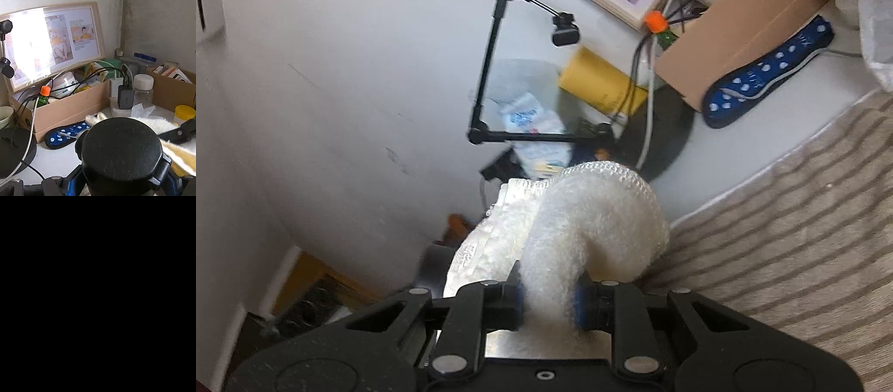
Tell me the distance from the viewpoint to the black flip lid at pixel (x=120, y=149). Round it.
10 cm
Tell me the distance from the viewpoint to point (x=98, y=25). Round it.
66 cm
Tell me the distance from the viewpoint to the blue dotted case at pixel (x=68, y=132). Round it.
47 cm
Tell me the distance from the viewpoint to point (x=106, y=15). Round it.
71 cm
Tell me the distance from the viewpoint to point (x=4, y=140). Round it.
41 cm
